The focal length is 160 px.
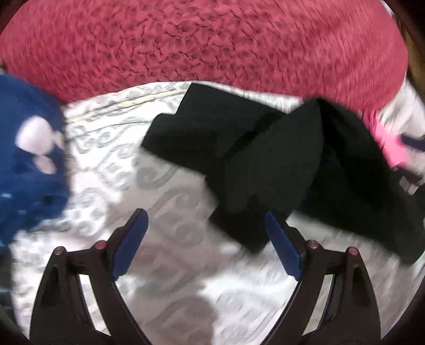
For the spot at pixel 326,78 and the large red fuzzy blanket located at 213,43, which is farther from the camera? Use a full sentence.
Between the spot at pixel 326,78 and the large red fuzzy blanket located at 213,43, the more distant from the lens is the spot at pixel 326,78.
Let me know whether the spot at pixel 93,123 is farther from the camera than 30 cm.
No
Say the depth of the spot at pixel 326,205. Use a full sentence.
The camera sees the spot at pixel 326,205 at a depth of 14.3 cm.
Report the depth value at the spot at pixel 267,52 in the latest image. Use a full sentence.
The depth at the spot at pixel 267,52 in the latest image is 21.1 cm.
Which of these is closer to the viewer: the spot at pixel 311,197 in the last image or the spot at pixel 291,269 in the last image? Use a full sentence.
The spot at pixel 311,197 in the last image and the spot at pixel 291,269 in the last image differ in depth, and the closer of them is the spot at pixel 291,269 in the last image.
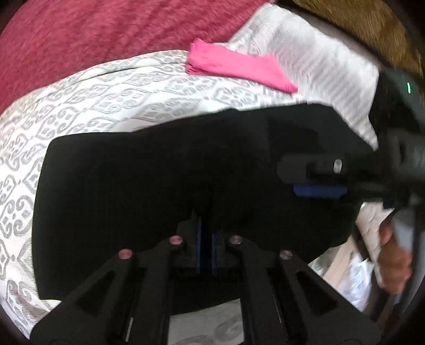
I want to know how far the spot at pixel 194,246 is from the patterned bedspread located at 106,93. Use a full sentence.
The spot at pixel 194,246 and the patterned bedspread located at 106,93 are 31.1 cm apart.
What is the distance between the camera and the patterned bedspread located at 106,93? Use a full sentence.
Along the camera's viewing axis, the patterned bedspread located at 106,93 is 24.5 cm out.
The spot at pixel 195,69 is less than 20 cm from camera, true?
No
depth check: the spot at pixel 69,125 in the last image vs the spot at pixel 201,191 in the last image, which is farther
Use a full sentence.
Between the spot at pixel 69,125 in the last image and the spot at pixel 201,191 in the last image, the greater distance from the camera belongs to the spot at pixel 69,125 in the last image.
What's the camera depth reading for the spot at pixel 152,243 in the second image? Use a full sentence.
From the lens, the spot at pixel 152,243 in the second image is about 12.9 cm away.
